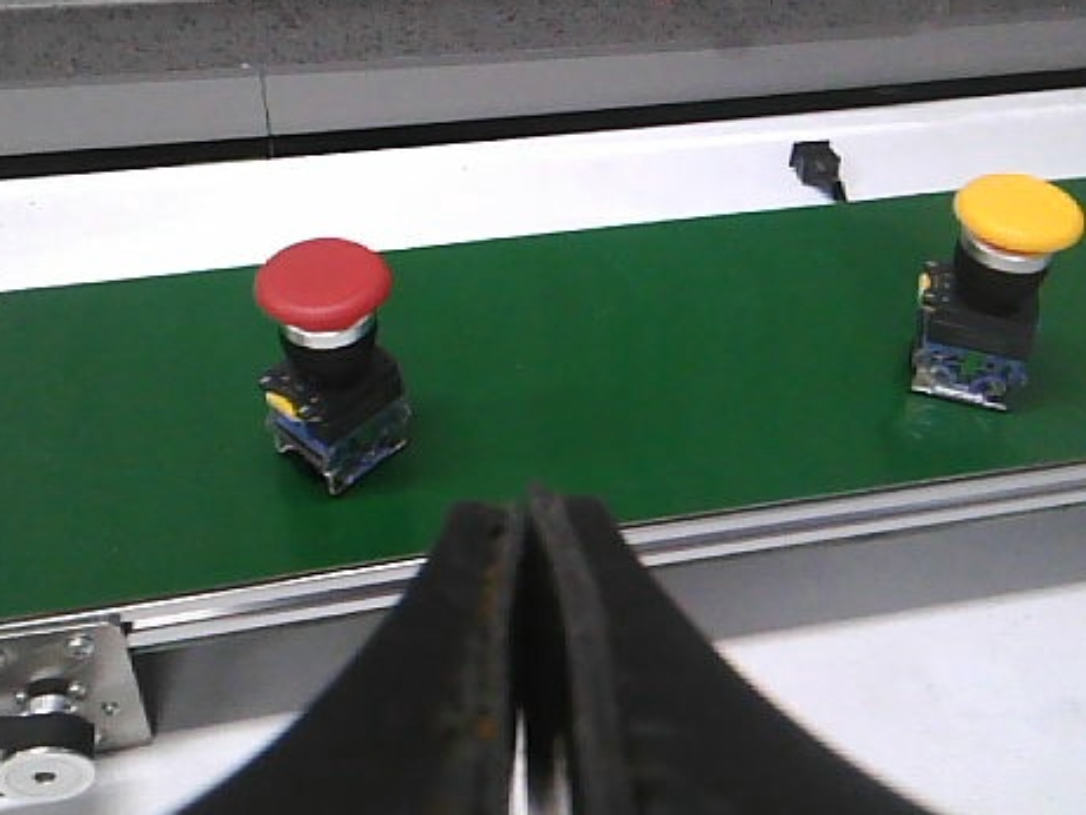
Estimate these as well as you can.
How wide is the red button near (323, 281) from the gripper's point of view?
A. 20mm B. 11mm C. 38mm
C
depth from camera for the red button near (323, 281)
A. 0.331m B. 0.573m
A
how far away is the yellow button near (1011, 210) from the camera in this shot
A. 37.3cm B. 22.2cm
A
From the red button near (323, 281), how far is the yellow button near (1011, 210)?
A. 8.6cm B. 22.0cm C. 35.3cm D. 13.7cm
B
